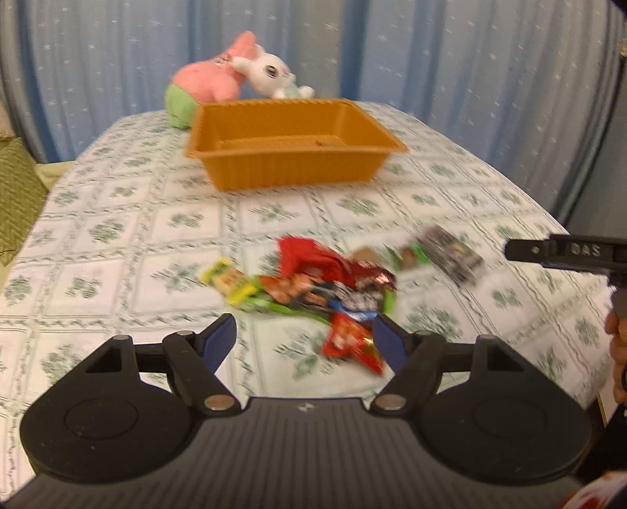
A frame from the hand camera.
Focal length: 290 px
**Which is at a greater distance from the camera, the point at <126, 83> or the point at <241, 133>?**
The point at <126, 83> is the more distant one.

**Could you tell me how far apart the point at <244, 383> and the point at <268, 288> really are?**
I get 7.4 cm.

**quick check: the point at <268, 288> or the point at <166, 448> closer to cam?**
The nearer one is the point at <166, 448>.

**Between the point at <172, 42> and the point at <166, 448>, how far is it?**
Roughly 103.1 cm.

